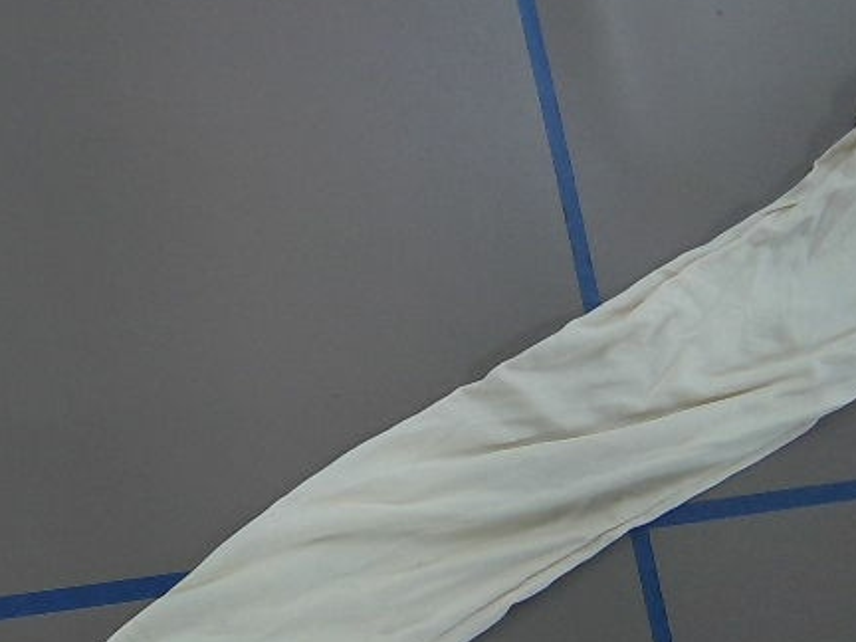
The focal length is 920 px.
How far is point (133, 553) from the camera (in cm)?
42.2
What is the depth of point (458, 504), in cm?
44.1
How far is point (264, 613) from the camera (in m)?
0.420
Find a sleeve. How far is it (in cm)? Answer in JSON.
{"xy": [444, 520], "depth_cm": 43.9}
